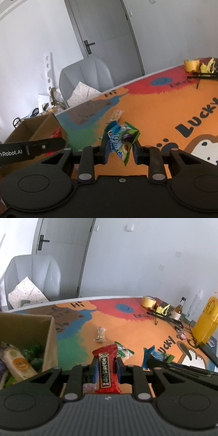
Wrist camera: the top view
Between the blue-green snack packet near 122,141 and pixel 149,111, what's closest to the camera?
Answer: The blue-green snack packet near 122,141.
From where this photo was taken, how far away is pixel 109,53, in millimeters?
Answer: 1856mm.
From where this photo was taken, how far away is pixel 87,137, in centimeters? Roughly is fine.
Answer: 33cm.
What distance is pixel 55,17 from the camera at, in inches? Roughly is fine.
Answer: 56in.
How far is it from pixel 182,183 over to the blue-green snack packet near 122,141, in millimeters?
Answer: 92mm.
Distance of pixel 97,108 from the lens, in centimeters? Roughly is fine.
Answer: 46cm.
